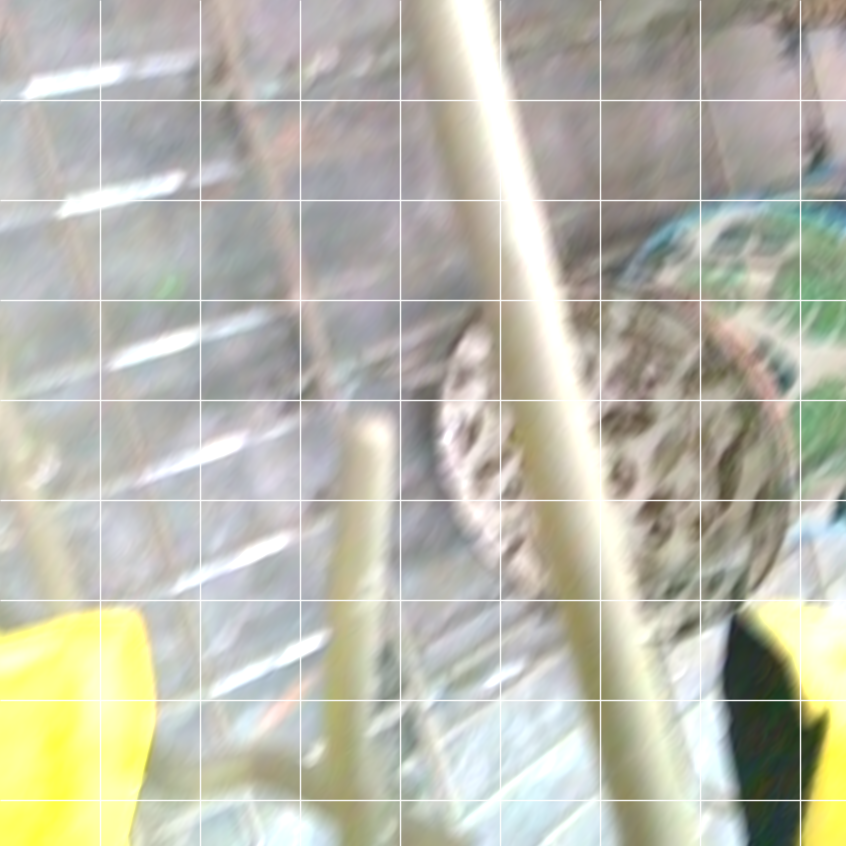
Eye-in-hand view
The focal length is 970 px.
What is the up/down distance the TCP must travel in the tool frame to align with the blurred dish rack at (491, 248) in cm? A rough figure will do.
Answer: 5 cm up
